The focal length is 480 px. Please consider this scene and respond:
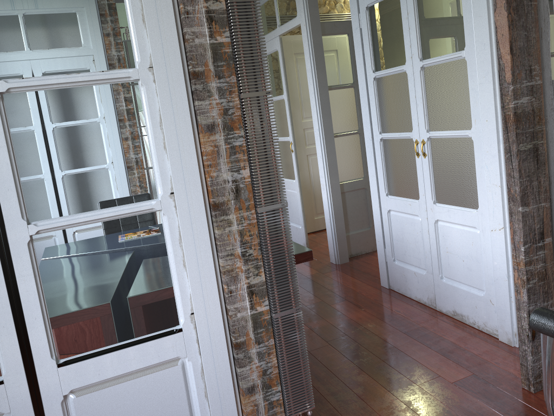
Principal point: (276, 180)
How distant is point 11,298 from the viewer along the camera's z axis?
4.74 feet

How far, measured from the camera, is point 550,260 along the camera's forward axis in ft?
7.11

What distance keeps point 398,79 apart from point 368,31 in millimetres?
455

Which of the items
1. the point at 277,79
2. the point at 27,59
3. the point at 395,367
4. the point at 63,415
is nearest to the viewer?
the point at 27,59

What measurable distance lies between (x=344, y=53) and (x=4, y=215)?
352 centimetres

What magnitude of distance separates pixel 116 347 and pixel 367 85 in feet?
8.32

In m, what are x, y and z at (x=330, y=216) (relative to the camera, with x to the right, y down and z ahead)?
(0.49, 0.32, 4.35)

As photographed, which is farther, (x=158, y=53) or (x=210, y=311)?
(x=210, y=311)

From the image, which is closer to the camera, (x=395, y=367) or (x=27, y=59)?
(x=27, y=59)

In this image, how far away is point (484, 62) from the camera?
2.44m

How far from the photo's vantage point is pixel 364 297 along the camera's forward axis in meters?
3.56

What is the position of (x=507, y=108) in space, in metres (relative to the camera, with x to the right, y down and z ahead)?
(0.98, -0.31, 2.05)

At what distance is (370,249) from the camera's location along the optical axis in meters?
4.62

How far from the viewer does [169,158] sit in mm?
1586

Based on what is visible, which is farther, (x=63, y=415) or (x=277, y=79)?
(x=277, y=79)

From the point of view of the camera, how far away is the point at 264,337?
5.74 feet

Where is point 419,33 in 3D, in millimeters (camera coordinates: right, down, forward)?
(858, -885, 2882)

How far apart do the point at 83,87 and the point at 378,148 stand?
7.81ft

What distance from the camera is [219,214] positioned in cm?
165

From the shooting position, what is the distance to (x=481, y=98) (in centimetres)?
250

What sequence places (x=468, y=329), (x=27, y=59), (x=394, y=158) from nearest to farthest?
(x=27, y=59) → (x=468, y=329) → (x=394, y=158)

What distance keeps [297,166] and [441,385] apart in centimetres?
285

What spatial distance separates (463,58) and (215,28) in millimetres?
1584
